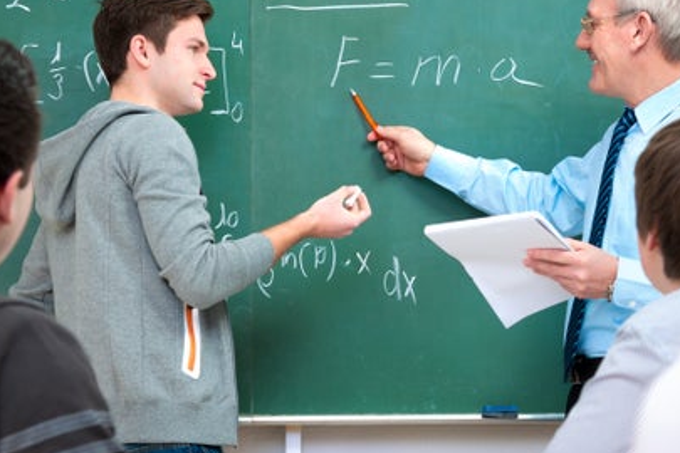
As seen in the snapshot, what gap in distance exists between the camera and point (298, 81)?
11.4 ft

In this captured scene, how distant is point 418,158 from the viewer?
11.1 ft

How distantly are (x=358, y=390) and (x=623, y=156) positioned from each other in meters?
0.91

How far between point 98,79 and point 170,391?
959 millimetres

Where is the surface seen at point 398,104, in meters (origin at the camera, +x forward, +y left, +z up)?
(3.45, -0.16, 0.32)

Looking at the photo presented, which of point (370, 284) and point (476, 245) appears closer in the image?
point (476, 245)

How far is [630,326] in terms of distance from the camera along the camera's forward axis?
74.3 inches

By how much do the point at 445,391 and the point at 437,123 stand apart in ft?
2.33

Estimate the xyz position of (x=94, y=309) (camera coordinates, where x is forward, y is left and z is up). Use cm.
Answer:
(303, 57, -19)

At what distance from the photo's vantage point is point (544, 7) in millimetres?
3433

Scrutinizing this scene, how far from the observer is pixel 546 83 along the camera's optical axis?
11.2 ft

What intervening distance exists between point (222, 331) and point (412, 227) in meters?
0.60

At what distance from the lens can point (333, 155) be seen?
344cm

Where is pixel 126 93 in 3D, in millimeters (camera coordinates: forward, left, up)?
(3269, 530, 332)

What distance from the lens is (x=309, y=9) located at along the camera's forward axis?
3476mm

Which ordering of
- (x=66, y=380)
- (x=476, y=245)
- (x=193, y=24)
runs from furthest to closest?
(x=193, y=24) > (x=476, y=245) > (x=66, y=380)

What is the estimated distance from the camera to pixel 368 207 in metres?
3.29

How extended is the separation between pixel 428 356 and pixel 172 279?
77 cm

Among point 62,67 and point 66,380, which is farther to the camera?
point 62,67

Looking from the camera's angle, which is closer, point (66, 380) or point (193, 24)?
point (66, 380)

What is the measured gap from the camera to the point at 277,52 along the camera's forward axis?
3.48 meters

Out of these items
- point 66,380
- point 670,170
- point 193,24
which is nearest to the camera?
point 66,380

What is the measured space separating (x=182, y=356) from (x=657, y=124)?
50.4 inches
